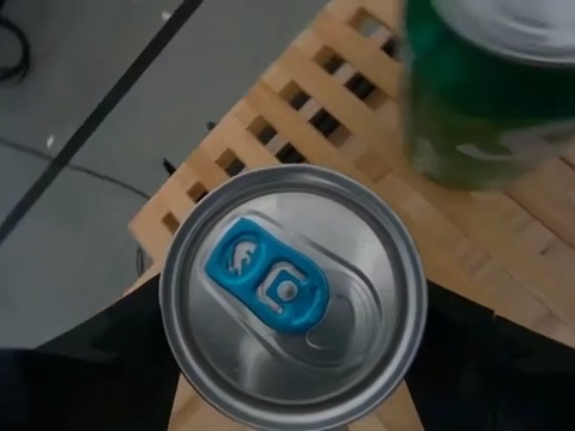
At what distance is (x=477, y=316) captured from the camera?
77mm

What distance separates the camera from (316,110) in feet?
0.701

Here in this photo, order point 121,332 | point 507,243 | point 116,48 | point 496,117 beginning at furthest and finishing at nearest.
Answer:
point 116,48, point 507,243, point 496,117, point 121,332

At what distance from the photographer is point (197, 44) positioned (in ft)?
4.537

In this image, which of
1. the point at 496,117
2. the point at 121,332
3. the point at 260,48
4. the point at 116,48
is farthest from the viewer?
the point at 116,48

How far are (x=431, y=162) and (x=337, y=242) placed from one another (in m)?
0.098

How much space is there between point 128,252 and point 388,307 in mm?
1449

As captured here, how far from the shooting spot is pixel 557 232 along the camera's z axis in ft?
0.588

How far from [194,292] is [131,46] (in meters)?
1.634

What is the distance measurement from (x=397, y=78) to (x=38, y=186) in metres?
1.702

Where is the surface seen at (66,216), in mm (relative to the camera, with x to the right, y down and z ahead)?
(-877, 3, 1472)

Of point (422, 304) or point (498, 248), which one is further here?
point (498, 248)

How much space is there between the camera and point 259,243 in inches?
3.21

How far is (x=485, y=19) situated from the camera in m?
0.079

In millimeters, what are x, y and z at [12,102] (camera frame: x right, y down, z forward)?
(-1191, -491, 1588)

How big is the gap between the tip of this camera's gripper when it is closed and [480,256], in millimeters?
116

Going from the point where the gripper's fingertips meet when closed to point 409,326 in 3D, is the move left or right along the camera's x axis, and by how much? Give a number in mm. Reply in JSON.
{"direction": "right", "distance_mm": 22}

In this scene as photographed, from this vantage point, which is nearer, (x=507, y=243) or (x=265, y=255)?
(x=265, y=255)

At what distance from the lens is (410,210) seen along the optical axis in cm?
19.5

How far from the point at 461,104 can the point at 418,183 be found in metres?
0.097

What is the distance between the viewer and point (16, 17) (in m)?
1.621

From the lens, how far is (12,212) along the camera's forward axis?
5.065 ft

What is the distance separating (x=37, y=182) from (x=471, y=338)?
5.920 feet

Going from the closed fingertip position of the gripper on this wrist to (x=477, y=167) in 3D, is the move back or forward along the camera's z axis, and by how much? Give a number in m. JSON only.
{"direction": "forward", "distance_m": 0.037}

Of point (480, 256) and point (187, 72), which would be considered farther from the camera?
point (187, 72)

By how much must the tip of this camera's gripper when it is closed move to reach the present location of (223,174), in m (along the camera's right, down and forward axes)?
(-0.040, -0.044, 0.114)

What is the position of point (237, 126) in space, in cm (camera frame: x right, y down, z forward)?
(-2.9, -5.2, 22.4)
